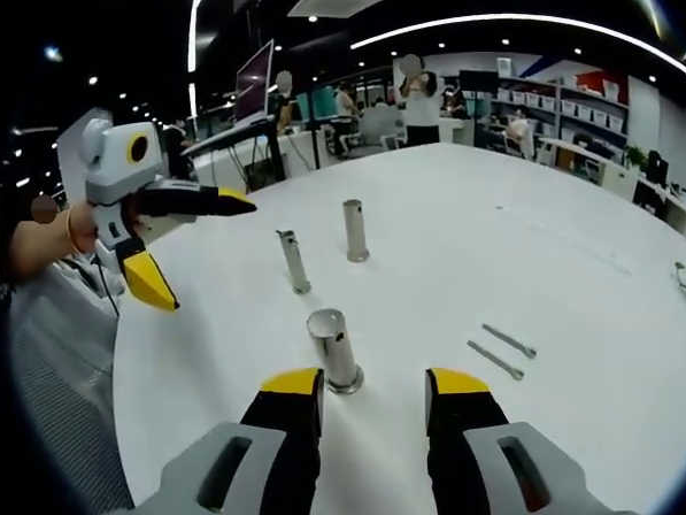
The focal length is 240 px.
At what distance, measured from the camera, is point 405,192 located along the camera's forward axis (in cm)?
42.6

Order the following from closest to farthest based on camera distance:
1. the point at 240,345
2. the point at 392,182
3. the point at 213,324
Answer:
the point at 240,345 → the point at 213,324 → the point at 392,182

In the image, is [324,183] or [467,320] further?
[324,183]

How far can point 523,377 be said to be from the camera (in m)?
0.12

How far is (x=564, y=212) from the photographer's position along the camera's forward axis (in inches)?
12.23

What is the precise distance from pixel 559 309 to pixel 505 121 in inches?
211.03

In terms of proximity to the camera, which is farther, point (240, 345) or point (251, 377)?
point (240, 345)

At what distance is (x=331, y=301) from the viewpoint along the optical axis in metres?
0.22

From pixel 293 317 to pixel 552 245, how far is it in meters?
0.33

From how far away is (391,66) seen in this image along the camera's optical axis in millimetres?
4425

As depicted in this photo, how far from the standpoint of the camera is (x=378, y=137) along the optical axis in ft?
8.19

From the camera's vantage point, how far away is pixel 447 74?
3880 mm

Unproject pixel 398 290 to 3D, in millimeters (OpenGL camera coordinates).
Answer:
(51, -30, -220)

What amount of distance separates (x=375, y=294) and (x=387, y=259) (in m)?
0.06

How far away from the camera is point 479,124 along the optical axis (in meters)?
2.95

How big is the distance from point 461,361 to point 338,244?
0.652 feet

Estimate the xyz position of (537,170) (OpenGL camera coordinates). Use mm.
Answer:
(603, 281, -549)

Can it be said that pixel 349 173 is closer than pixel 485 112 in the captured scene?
Yes

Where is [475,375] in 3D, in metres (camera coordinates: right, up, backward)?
(0.089, -0.081, -0.135)

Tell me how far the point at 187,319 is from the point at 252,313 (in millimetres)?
83

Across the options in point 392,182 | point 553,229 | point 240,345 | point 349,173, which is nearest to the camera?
point 240,345

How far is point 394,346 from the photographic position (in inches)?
6.68

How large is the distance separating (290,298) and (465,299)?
16.4 centimetres
